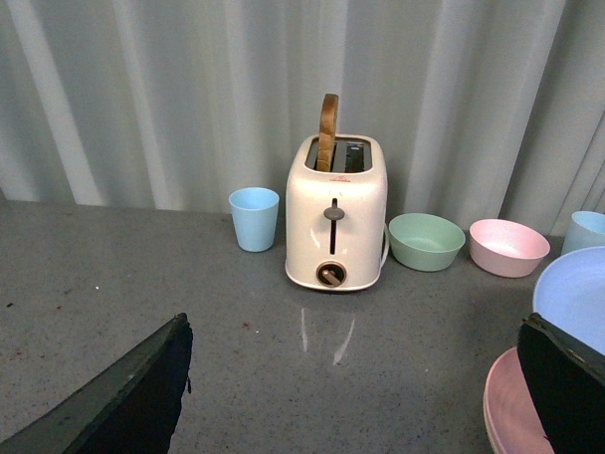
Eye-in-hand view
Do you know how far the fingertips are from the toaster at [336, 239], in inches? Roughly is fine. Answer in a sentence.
The Euclidean distance from the gripper fingertips to the toaster at [336, 239] is 16 inches.

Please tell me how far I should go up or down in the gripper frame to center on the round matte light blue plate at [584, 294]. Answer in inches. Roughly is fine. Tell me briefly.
Shift 7 inches down.

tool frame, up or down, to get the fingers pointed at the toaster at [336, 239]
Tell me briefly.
Move down.

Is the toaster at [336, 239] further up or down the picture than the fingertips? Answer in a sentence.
In the picture, the toaster at [336, 239] appears further up.

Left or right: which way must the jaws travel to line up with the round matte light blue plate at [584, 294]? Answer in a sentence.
Relative to the gripper, the round matte light blue plate at [584, 294] is on the right.

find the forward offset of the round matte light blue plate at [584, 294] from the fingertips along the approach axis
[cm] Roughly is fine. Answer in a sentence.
Along the tool axis, the round matte light blue plate at [584, 294] sits beyond the tool tip by 24 centimeters.

